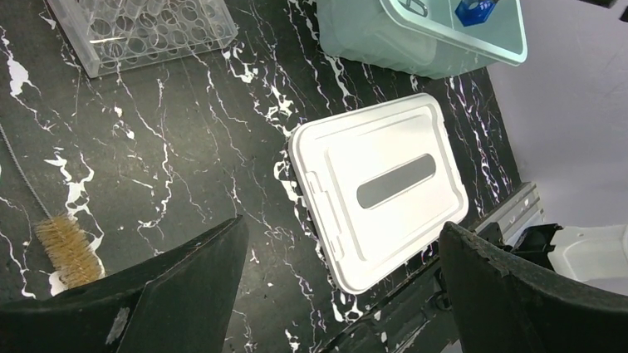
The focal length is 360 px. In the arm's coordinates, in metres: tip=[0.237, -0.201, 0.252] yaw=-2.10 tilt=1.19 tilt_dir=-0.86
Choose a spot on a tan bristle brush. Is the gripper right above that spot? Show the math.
Tan bristle brush: pixel (60, 232)
Going straight down, the gripper lands at: (179, 236)
Error right in the image ≈ -0.088 m
Error up in the image ≈ 0.000 m
Image right, in the arm's axes = (cos(yaw), sin(yaw)) = (cos(-2.10), sin(-2.10)) = (-0.505, -0.863)
Image up, in the arm's axes = (-sin(yaw), cos(yaw)) = (0.863, -0.505)
Move = error right × image right + error up × image up = -0.088 × (-0.505, -0.863) + 0.000 × (0.863, -0.505) = (0.044, 0.076) m
Target = tip + move = (0.237, -0.201) + (0.044, 0.076) = (0.281, -0.125) m
Distance to move = √(0.044² + 0.076²) = 0.088 m
Lined up (within 0.02 m)? 0.088 ≥ 0.02, so no
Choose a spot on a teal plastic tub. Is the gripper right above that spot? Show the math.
Teal plastic tub: pixel (392, 27)
Going straight down, the gripper lands at: (179, 236)
Error right in the image ≈ 0.157 m
Error up in the image ≈ 0.216 m
Image right, in the arm's axes = (cos(yaw), sin(yaw)) = (cos(-2.10), sin(-2.10)) = (-0.505, -0.863)
Image up, in the arm's axes = (-sin(yaw), cos(yaw)) = (0.863, -0.505)
Move = error right × image right + error up × image up = 0.157 × (-0.505, -0.863) + 0.216 × (0.863, -0.505) = (0.107, -0.245) m
Target = tip + move = (0.237, -0.201) + (0.107, -0.245) = (0.344, -0.446) m
Distance to move = √(0.107² + (-0.245)²) = 0.267 m
Lined up (within 0.02 m)? 0.267 ≥ 0.02, so no
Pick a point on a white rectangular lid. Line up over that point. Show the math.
White rectangular lid: pixel (373, 159)
Going straight down, the gripper lands at: (179, 236)
Error right in the image ≈ 0.228 m
Error up in the image ≈ 0.105 m
Image right, in the arm's axes = (cos(yaw), sin(yaw)) = (cos(-2.10), sin(-2.10)) = (-0.505, -0.863)
Image up, in the arm's axes = (-sin(yaw), cos(yaw)) = (0.863, -0.505)
Move = error right × image right + error up × image up = 0.228 × (-0.505, -0.863) + 0.105 × (0.863, -0.505) = (-0.025, -0.250) m
Target = tip + move = (0.237, -0.201) + (-0.025, -0.250) = (0.212, -0.451) m
Distance to move = √((-0.025)² + (-0.250)²) = 0.251 m
Lined up before the move (within 0.02 m)? 0.251 ≥ 0.02, so no
